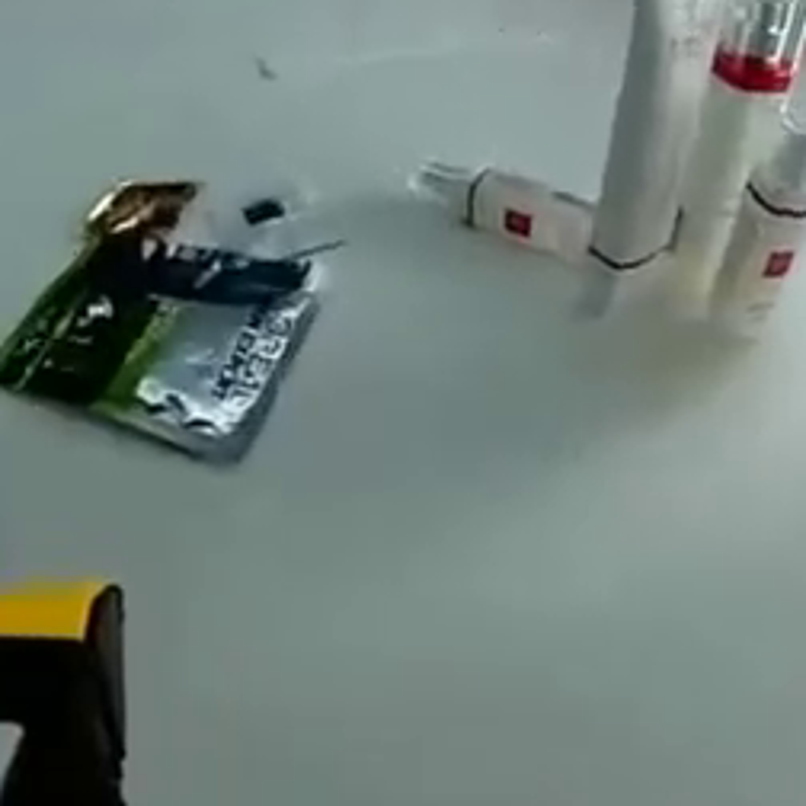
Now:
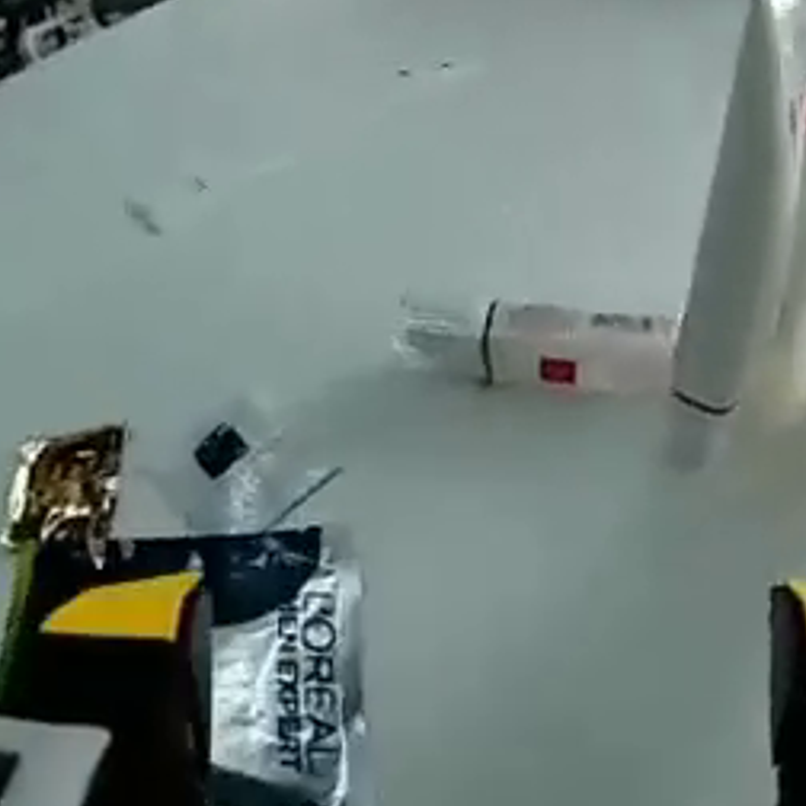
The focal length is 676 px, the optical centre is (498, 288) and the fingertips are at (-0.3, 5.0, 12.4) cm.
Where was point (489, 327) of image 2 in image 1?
[478, 182]
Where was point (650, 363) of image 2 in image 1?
[587, 236]
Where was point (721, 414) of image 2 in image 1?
[620, 269]
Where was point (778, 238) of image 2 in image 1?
[666, 139]
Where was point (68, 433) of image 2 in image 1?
[154, 181]
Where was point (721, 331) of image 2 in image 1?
[621, 200]
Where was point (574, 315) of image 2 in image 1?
[540, 188]
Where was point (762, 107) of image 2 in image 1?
[655, 23]
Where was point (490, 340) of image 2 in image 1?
[477, 191]
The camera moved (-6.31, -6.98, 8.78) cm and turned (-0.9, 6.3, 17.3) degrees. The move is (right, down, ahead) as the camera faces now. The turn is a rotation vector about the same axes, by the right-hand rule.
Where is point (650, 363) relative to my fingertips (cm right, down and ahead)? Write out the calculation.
Match in image 1: (587, 236)
Lens distortion: small
Without the rotation = (587, 236) rotated by (0.9, -6.3, -17.3) degrees = (492, 213)
Parallax in x = 492 - 650 = -158 px
Pixels from centre = 492 - 498 = -6 px
Depth = (focal length × move right - pixels from centre × move ahead) / parallax = (676 × (-6.31) - (-6) × 8.78) / (-158) = (-4265.56 - (-52.68)) / (-158) = -4212.88 / (-158) = 26.7 cm
Right of the camera ≈ 6.2 cm
Down from the camera ≈ 3.0 cm
From the fingertips = (right, down, depth) - fingertips = (6.2, 3.0, 26.7) - (-0.3, 5.0, 12.4) = (6.5, -2.0, 14.3) cm
If I closed now, would that point be between the fingertips? no
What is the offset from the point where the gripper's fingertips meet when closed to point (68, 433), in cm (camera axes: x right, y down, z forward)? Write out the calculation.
Match in image 1: (154, 181)
Lens distortion: too large to triangulate
Estimated depth ≈ 27.4 cm
Right of the camera ≈ -20.8 cm
Down from the camera ≈ 7.0 cm
From the fingertips = (right, down, depth) - fingertips = (-20.8, 7.0, 27.4) - (-0.3, 5.0, 12.4) = (-20.5, 2.0, 15.0) cm
If I closed now, would that point be between the fingertips? no
